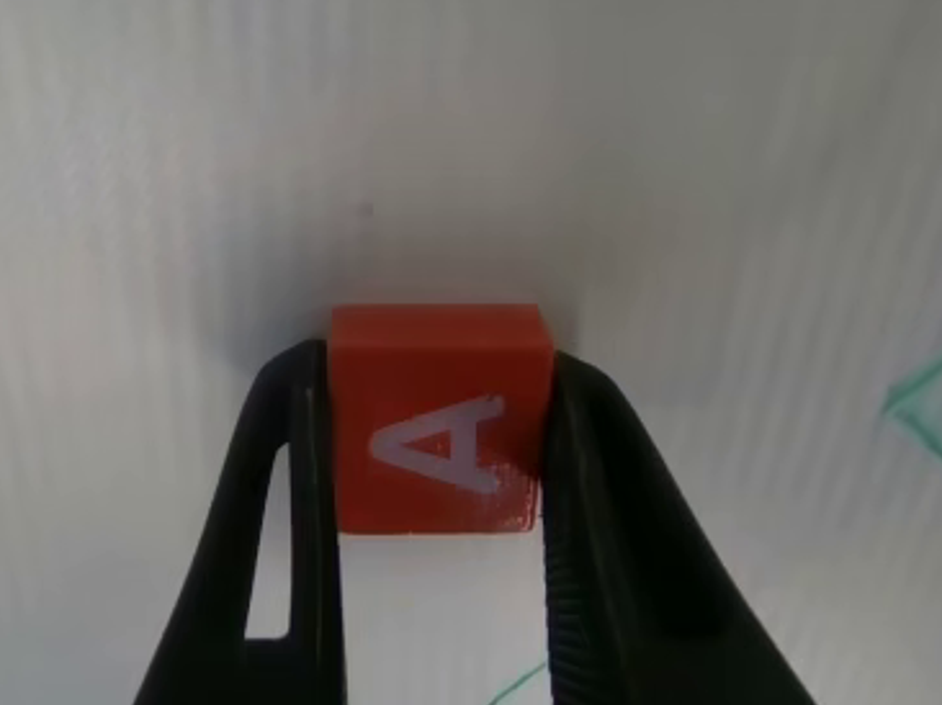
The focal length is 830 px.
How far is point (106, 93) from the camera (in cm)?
10.4
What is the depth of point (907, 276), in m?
0.12
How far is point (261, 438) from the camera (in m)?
0.10
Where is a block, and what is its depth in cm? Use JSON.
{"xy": [436, 430], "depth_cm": 10.9}
